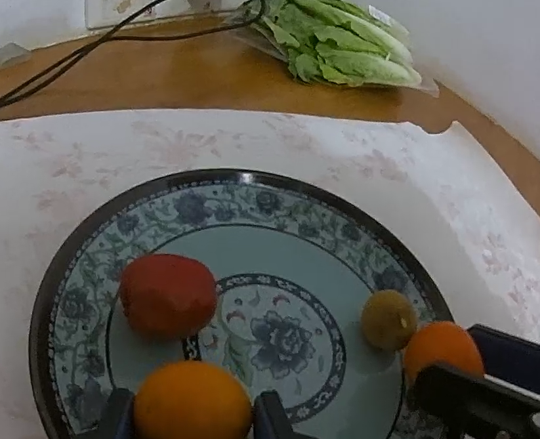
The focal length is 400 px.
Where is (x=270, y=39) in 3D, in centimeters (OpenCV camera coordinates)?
(0.7, -18.1, 37.6)

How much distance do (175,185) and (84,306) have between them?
7.4 centimetres

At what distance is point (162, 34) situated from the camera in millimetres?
405

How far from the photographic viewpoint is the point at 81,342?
4.87 inches

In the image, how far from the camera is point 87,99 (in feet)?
0.896

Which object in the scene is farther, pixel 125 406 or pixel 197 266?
pixel 197 266

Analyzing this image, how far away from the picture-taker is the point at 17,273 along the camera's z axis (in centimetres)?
14.6

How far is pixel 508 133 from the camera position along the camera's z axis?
20.88 inches

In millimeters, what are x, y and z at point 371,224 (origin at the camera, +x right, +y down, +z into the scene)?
(52, 1, 203)

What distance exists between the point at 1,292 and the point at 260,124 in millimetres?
207

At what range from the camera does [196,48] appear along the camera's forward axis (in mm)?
388

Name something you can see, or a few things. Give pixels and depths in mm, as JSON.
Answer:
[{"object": "blue-patterned plate", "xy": [275, 197], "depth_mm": 205}, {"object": "small brown-green fruit", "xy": [388, 318], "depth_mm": 155}, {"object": "orange", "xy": [191, 413], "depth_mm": 101}, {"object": "red fruit", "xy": [168, 293], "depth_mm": 126}]

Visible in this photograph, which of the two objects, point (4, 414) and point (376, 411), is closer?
point (4, 414)

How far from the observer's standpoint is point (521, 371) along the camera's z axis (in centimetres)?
13.2

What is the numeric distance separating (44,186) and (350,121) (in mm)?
248

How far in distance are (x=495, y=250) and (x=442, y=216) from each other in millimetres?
47

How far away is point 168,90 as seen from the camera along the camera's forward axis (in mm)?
307

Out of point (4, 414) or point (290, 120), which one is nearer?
point (4, 414)
